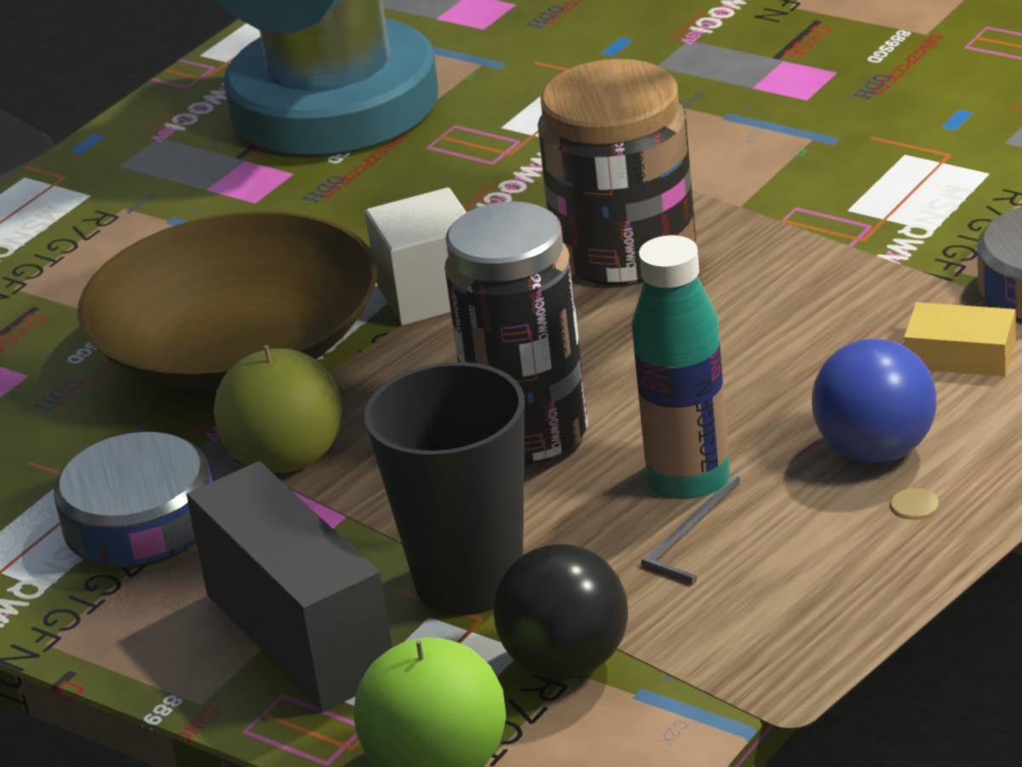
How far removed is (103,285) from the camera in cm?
175.5

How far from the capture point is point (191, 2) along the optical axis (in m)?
3.717

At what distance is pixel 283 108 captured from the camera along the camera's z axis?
1.919 m

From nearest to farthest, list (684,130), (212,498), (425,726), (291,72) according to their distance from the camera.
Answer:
(425,726), (212,498), (684,130), (291,72)

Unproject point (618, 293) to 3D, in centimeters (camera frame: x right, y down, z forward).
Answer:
(6.4, -5.4, 175.2)

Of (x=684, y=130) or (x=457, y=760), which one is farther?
(x=684, y=130)

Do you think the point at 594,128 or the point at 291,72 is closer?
the point at 594,128

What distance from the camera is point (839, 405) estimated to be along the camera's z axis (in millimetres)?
1547

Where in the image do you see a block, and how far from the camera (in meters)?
[962, 338], 1.634 meters

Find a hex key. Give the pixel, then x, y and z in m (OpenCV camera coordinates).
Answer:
(681, 531), at (0.090, 0.078, 1.544)

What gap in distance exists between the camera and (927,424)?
1.558 metres

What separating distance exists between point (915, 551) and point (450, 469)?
252 millimetres

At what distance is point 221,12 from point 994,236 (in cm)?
212.7

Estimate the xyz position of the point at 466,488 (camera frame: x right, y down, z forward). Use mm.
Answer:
(-22, 52, 1456)

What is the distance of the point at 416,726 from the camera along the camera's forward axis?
1.363m

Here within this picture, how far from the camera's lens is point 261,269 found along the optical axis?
179.1 cm

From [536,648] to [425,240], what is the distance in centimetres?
37.1

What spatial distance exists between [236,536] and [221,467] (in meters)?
0.175

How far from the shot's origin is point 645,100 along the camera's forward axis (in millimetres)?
1713
